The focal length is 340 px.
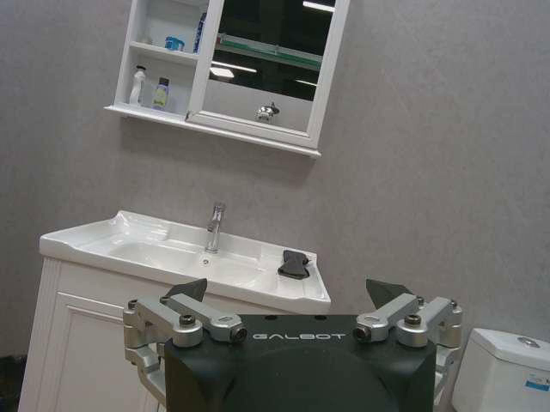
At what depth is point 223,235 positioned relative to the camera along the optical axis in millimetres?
1200

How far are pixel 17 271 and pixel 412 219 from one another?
1.477 m

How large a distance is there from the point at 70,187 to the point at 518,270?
165.0 cm

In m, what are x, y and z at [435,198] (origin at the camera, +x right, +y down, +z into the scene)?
(0.579, -0.035, 1.180)

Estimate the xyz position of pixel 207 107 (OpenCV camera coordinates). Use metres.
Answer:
(-0.215, -0.341, 1.135)

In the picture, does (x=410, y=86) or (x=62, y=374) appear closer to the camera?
(x=62, y=374)

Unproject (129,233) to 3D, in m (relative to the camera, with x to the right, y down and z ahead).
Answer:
(-0.493, 0.086, 1.167)

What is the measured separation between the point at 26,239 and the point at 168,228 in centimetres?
55.4

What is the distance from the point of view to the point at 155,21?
117.1cm

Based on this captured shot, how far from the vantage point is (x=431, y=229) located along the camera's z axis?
3.898ft

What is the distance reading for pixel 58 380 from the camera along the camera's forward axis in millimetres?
861

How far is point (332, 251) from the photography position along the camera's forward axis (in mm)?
1208

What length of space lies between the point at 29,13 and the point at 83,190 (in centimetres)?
65.5

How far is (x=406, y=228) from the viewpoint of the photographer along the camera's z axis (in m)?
1.191

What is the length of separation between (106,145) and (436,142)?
1.178m

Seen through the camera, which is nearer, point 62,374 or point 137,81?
point 62,374

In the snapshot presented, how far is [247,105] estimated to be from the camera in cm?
113.1

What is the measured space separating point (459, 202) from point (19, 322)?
5.561 ft

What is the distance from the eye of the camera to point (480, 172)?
116.7 centimetres

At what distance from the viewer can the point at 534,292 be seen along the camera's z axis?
1191mm

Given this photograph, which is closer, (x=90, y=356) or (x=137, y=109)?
(x=90, y=356)
